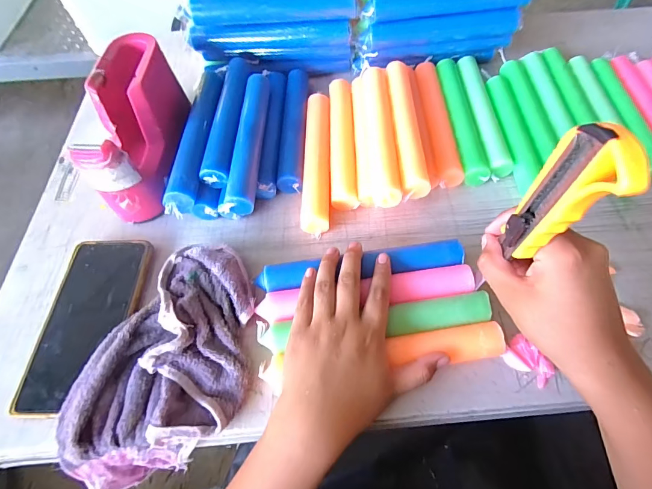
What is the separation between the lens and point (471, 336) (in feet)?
0.984

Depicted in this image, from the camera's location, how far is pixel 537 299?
228mm

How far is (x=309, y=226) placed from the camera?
0.384 m

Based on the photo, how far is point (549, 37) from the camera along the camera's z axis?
55.6cm

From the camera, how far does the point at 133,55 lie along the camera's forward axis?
413 mm

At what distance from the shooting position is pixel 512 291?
0.243 m

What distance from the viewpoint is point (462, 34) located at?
47.4cm

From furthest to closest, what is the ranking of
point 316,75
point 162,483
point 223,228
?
point 162,483, point 316,75, point 223,228

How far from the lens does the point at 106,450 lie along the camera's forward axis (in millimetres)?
307

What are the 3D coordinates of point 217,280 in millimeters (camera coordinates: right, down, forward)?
(-97, 32, 343)

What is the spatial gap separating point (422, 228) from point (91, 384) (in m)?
0.327

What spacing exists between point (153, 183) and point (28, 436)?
0.804 ft

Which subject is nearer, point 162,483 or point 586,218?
point 586,218

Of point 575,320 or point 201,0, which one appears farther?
point 201,0

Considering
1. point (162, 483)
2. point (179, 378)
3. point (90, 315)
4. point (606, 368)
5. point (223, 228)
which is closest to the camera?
point (606, 368)

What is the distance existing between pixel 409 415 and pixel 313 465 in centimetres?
9.9

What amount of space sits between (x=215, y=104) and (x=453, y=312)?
35.6cm

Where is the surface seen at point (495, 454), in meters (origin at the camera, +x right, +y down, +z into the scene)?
(0.203, 0.250, 0.423)

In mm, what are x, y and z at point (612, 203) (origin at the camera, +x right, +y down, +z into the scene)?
(313, -44, 375)

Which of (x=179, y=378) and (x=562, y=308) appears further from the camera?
(x=179, y=378)

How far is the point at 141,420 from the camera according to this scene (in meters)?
0.311

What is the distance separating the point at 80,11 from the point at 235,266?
1364 mm

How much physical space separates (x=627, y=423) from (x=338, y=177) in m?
0.318
